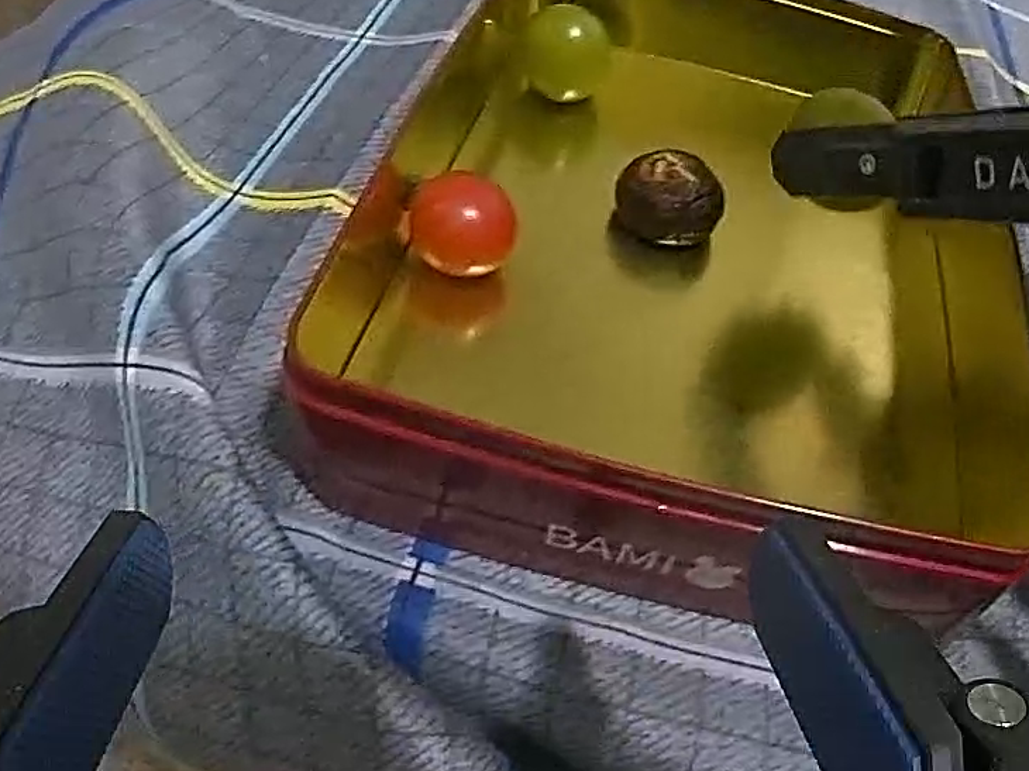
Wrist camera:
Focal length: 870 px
Sliding the green fruit at pixel (565, 42) over to the red tomato at pixel (456, 214) would move it in the image in this vertical direction: down.
The horizontal direction the dark brown wrinkled fruit at pixel (667, 195) must move in the image to reach the red tomato at pixel (456, 214) is left.
The green fruit at pixel (565, 42) is the target; the vertical direction the dark brown wrinkled fruit at pixel (667, 195) needs to travel in the image is up.
